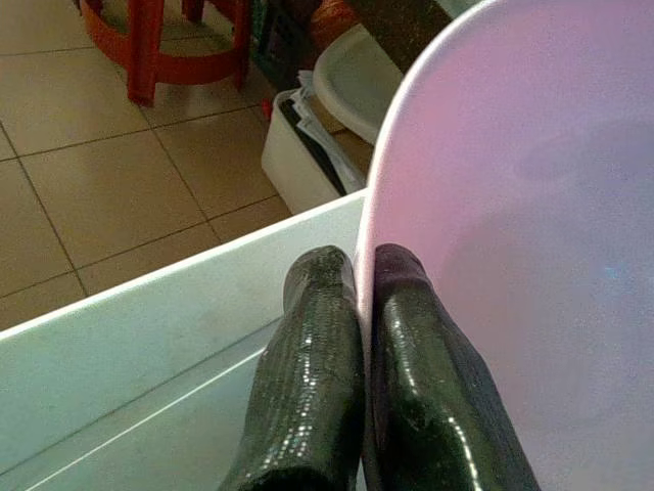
distance camera point (598, 369)
Tell me briefly. Answer: Approximately 14.2 centimeters.
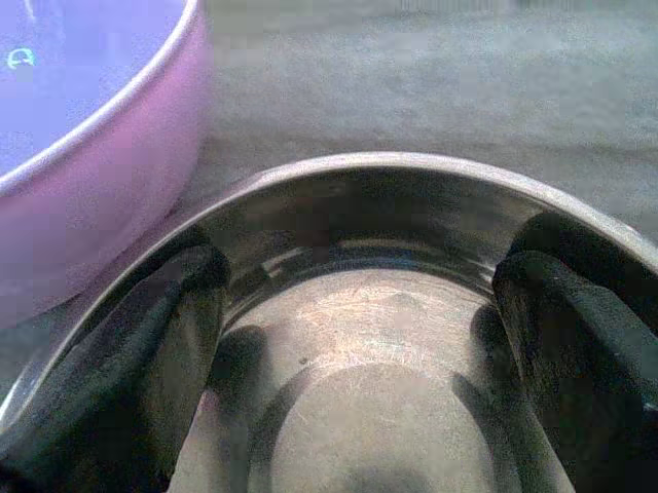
distance camera point (207, 185)
Tell me briefly. Answer: Approximately 13.3 centimeters.
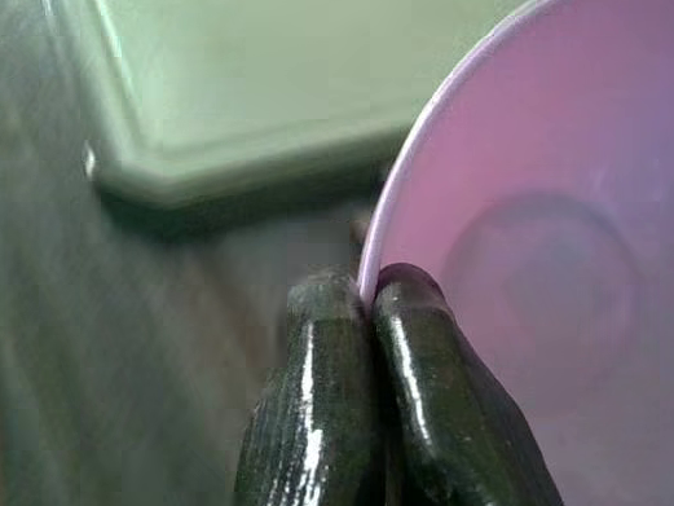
distance camera point (58, 30)
Tell me briefly. Answer: Approximately 20.9 centimeters.
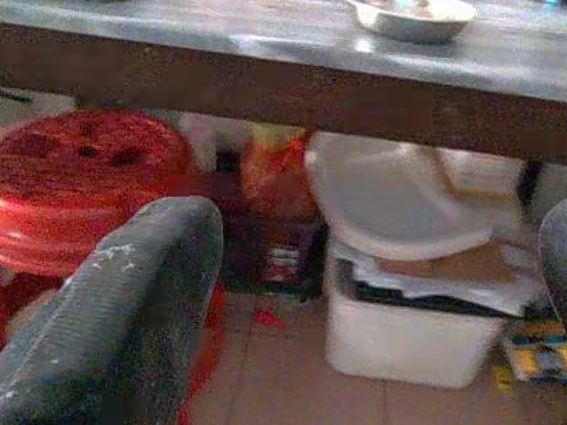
distance camera point (358, 65)
Tell me briefly. Answer: Approximately 50.8 centimeters.
